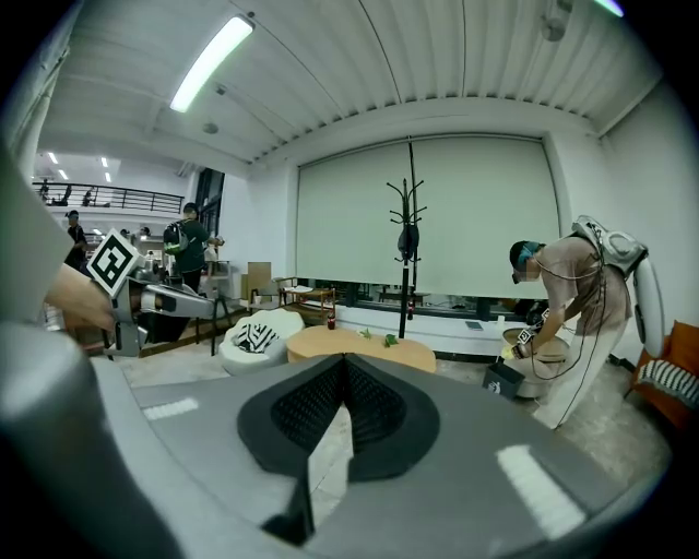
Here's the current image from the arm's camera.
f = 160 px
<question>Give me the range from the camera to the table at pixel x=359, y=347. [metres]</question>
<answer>1.0 metres</answer>
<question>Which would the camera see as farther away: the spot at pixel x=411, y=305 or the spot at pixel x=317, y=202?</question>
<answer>the spot at pixel x=317, y=202</answer>
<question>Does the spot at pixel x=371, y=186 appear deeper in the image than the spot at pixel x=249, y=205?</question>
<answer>no</answer>
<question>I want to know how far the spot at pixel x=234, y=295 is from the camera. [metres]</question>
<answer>2.8 metres</answer>
